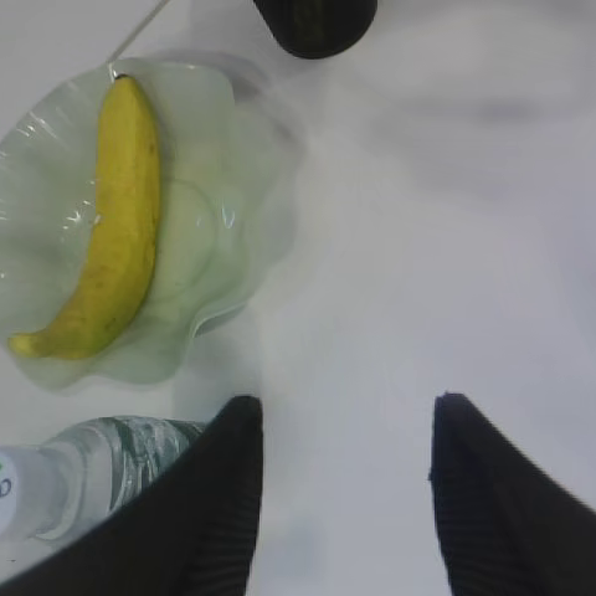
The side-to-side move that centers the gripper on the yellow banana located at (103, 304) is 14 centimetres left.
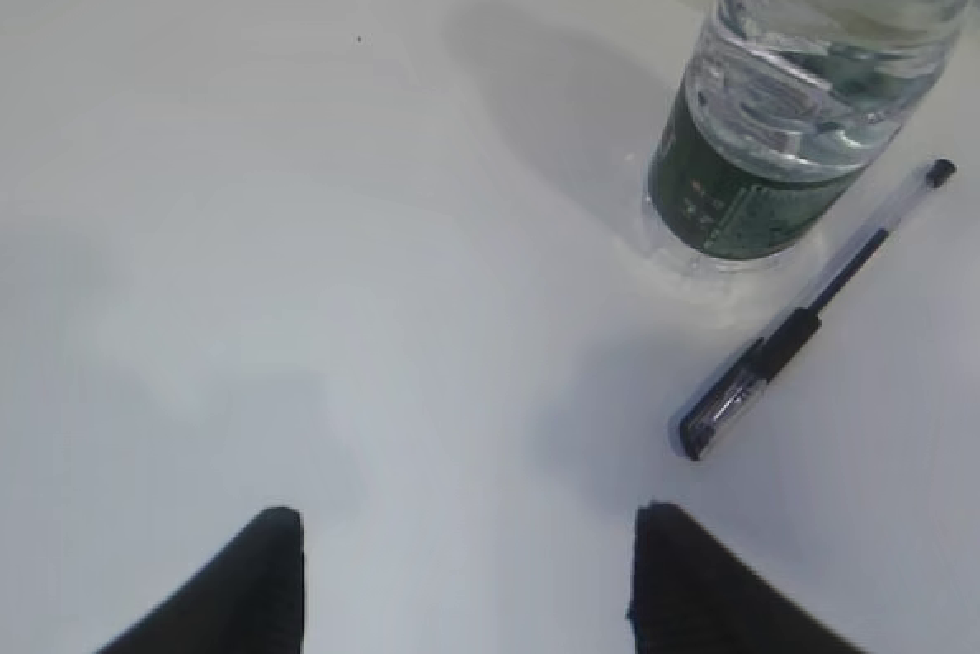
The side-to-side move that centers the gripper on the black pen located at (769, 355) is 11 centimetres right.
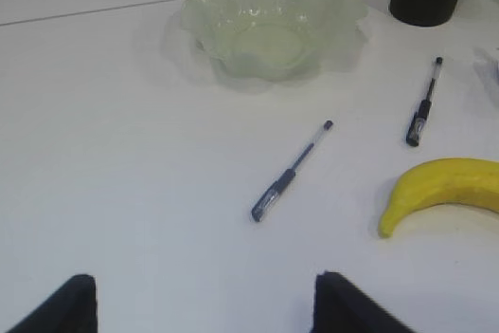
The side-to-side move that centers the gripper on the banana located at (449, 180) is 21 centimetres right.
